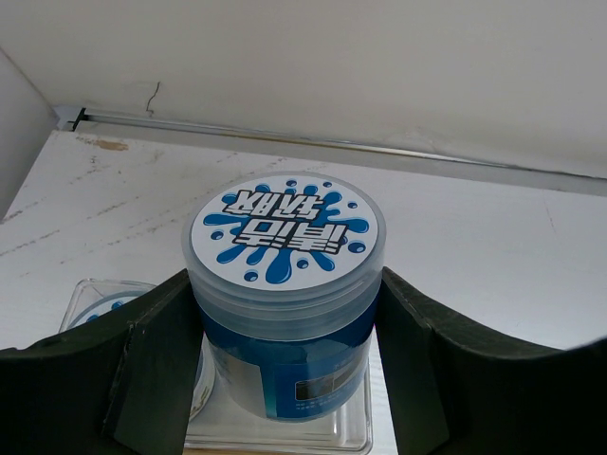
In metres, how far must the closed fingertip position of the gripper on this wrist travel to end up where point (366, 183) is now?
0.182

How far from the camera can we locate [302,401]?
0.117m

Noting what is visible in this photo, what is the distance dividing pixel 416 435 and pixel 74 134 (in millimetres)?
358

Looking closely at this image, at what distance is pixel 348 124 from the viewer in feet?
1.068

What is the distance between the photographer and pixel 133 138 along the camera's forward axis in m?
0.334

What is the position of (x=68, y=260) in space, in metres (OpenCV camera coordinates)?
(-0.176, 0.020, 0.273)

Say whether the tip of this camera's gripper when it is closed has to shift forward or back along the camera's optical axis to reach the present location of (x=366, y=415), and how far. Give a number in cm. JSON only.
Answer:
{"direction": "forward", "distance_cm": 2.3}

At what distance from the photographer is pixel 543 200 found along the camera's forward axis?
12.25 inches

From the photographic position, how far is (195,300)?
4.84 inches

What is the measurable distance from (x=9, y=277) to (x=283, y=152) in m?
0.229

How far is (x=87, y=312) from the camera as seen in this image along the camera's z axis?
0.608ft

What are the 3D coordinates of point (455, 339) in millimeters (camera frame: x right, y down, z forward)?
(30, 22, 75)

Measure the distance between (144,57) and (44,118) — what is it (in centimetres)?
14.3

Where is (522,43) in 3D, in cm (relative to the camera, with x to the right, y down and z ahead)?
(13.6, -12.0, 23.2)

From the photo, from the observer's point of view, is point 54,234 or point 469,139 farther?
point 469,139

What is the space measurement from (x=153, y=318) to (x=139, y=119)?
0.315 m

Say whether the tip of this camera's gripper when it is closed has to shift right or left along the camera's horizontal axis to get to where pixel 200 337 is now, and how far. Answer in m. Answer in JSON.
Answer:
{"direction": "left", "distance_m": 0.032}

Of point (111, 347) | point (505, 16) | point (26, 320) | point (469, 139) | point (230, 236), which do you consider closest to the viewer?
point (111, 347)

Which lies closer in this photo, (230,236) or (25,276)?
(230,236)

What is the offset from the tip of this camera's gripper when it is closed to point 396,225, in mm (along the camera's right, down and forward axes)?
(78, -22, 146)

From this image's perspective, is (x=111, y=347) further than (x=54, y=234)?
No

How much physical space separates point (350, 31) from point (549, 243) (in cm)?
22.3

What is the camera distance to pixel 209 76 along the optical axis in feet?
0.982

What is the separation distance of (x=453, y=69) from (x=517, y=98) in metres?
0.056

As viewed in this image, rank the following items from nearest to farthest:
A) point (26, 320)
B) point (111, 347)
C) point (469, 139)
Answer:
point (111, 347) < point (26, 320) < point (469, 139)

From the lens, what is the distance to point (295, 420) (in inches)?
4.90

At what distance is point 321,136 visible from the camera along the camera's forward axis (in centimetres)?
34.4
